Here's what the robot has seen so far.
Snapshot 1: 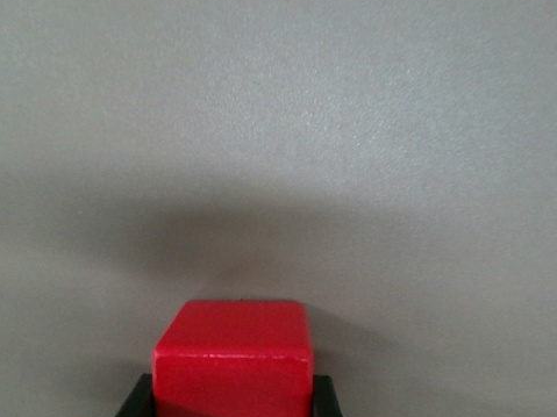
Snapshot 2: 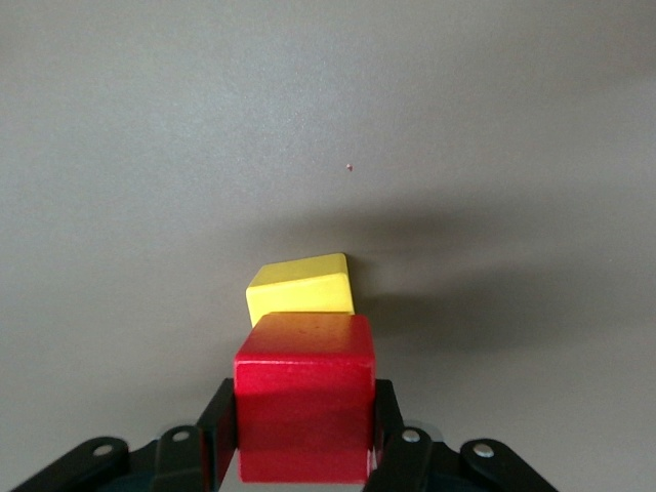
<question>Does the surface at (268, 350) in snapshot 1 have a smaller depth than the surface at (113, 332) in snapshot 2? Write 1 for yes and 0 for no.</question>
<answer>1</answer>
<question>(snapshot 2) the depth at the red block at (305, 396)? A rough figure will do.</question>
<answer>141 millimetres</answer>
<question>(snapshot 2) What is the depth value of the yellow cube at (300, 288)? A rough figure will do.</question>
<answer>188 millimetres</answer>
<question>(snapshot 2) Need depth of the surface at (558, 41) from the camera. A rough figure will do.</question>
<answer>204 millimetres</answer>
